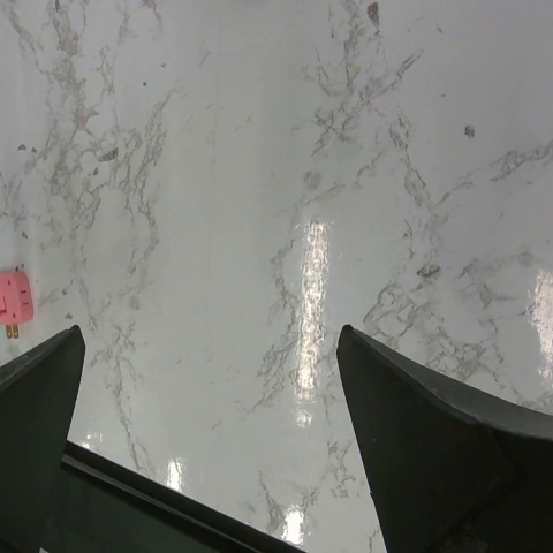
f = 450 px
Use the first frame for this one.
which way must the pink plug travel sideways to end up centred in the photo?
right
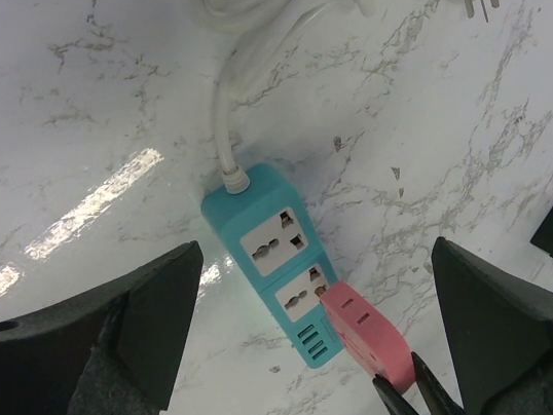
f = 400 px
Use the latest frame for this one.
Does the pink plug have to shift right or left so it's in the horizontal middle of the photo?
left
